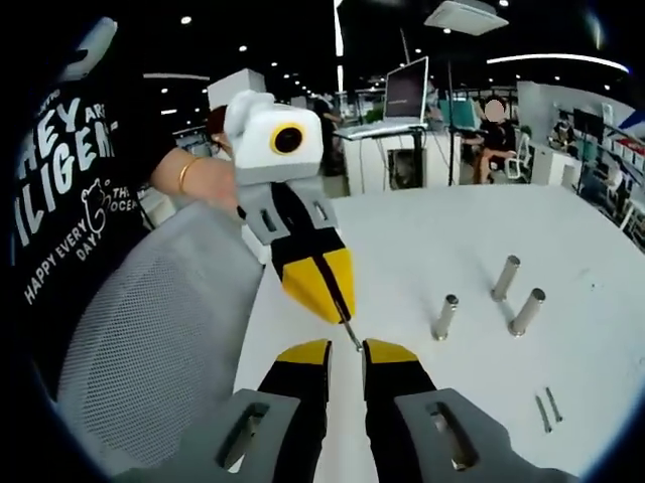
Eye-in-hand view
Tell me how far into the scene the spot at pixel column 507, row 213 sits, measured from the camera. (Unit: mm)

387

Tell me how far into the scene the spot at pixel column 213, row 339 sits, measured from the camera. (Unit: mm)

234

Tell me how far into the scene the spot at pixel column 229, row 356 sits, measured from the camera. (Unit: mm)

241

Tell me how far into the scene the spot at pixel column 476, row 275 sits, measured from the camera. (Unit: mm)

264

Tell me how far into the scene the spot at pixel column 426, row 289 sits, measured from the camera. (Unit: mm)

264

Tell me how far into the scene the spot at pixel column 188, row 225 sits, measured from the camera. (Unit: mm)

263

